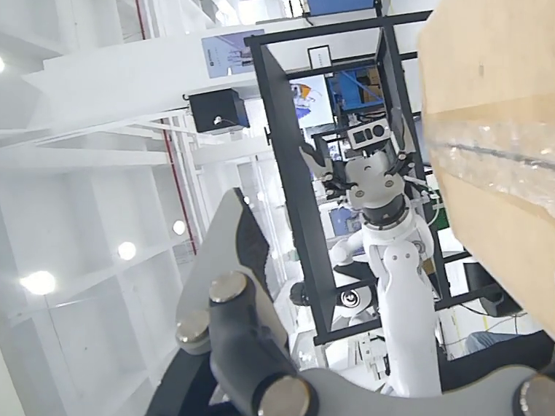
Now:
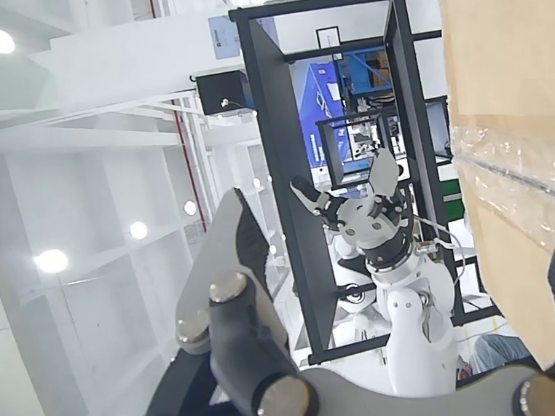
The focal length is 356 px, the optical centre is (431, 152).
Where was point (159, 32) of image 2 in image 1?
[152, 52]
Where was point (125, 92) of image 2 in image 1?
[117, 111]
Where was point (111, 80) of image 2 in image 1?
[103, 99]
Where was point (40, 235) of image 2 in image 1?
[28, 257]
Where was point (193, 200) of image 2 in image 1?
[182, 220]
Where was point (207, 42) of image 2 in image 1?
[201, 62]
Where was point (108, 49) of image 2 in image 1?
[101, 69]
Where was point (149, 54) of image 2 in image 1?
[141, 73]
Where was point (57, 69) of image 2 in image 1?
[49, 89]
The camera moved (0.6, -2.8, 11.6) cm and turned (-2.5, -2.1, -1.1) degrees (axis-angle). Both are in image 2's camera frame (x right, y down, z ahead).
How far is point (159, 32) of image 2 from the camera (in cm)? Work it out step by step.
Match in image 1: (152, 52)
Lens distortion: too large to triangulate
Depth by eye ≈ 282.8 cm
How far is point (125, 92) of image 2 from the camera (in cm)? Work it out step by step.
Match in image 1: (117, 111)
Lens distortion: too large to triangulate
Depth by eye ≈ 283.6 cm
